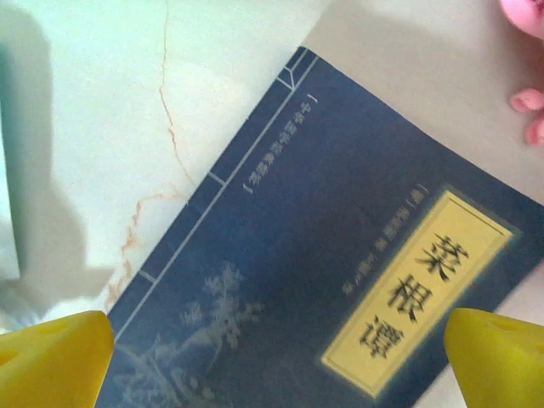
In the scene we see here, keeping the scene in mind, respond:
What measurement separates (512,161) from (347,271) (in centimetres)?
10.2

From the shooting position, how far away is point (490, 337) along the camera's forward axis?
0.076 m

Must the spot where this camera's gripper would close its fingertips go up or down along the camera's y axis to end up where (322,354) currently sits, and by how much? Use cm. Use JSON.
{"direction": "down", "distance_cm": 3.0}

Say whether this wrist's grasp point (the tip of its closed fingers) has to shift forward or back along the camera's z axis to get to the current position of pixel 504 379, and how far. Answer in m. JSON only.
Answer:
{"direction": "back", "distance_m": 0.022}

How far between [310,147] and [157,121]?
0.212ft

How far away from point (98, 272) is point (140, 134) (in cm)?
6.0

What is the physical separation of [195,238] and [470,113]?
14.0 centimetres

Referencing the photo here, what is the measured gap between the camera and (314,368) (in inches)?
5.62

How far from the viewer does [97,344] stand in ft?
0.288

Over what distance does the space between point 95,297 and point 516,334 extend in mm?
145

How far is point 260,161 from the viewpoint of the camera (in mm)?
138

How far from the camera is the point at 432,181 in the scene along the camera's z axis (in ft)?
0.458

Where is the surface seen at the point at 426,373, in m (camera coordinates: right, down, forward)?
(0.067, 0.074, 0.145)

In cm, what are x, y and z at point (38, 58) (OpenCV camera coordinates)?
(-9.2, -5.7, 13.1)

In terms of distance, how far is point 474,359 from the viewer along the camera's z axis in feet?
0.267

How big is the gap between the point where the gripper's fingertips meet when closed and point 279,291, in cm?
4.7

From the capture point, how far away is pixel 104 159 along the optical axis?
137 mm

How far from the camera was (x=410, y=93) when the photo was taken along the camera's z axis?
0.154 m

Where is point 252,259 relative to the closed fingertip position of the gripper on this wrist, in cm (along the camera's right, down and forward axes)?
(-1.0, -1.1, 4.6)

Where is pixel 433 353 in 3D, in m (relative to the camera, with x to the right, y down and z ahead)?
(0.070, 0.065, 0.144)

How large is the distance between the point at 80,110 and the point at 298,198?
96 millimetres

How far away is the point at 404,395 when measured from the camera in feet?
0.478
